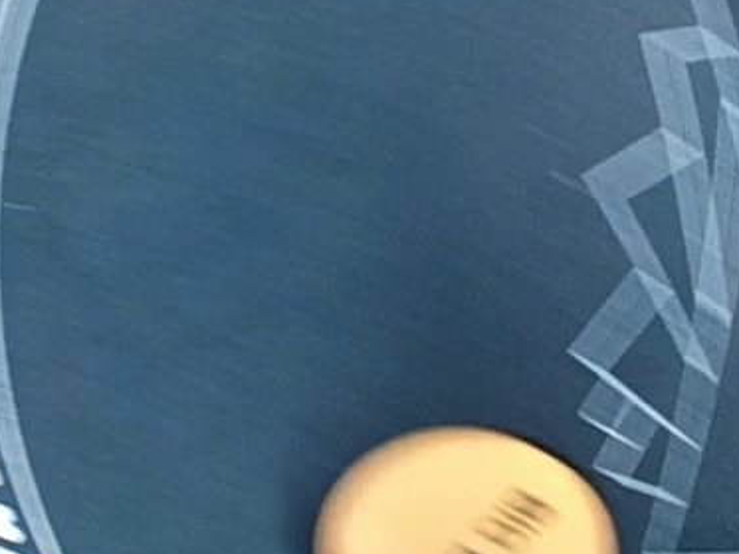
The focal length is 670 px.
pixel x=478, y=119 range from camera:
10.5 centimeters
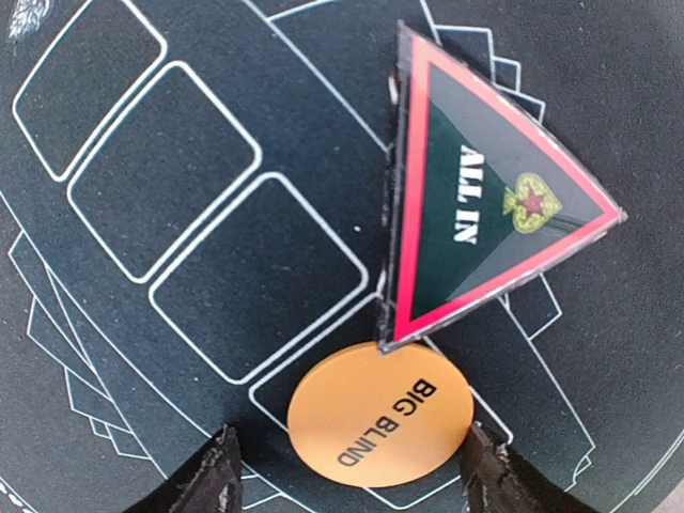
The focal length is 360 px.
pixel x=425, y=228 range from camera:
6.8 centimeters
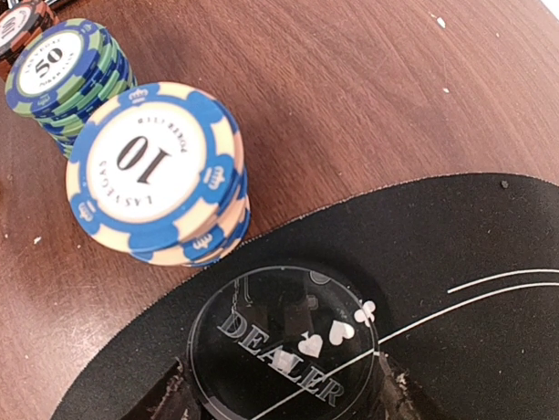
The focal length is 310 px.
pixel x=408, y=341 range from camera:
10.0 centimeters
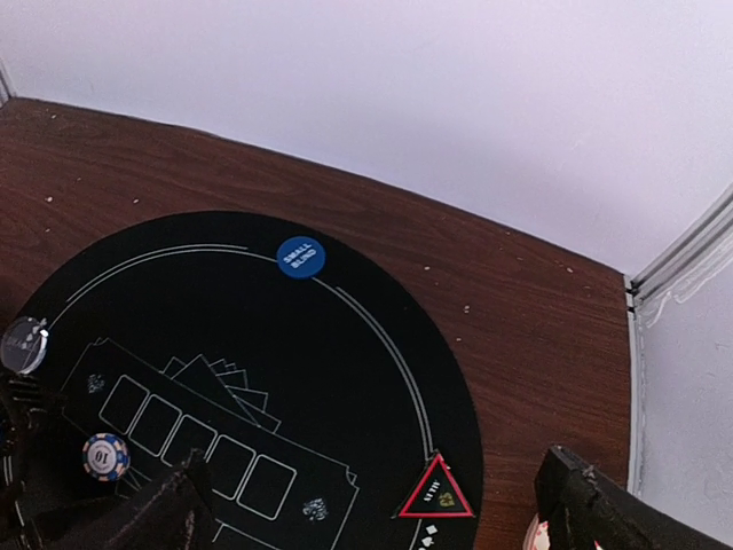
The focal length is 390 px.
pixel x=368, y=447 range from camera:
29.4 centimeters
